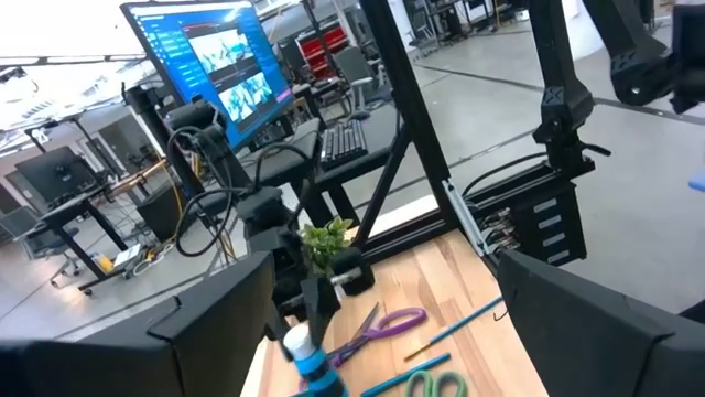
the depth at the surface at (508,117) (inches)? 127.5 in
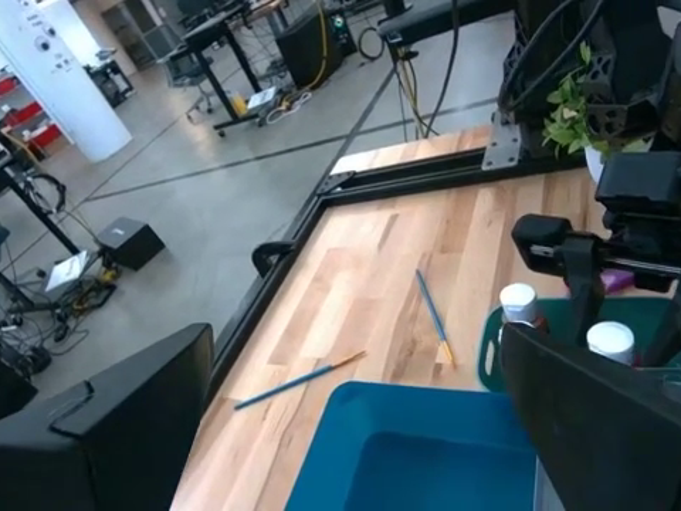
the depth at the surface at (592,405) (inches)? 3.1 in
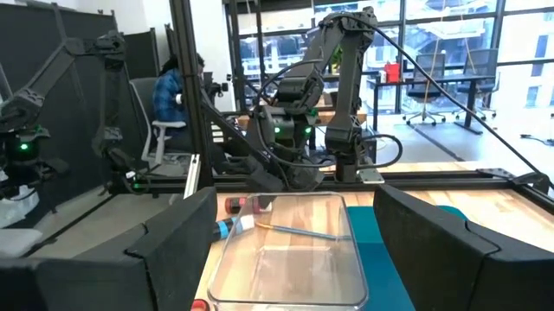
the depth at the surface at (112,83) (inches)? 28.4 in
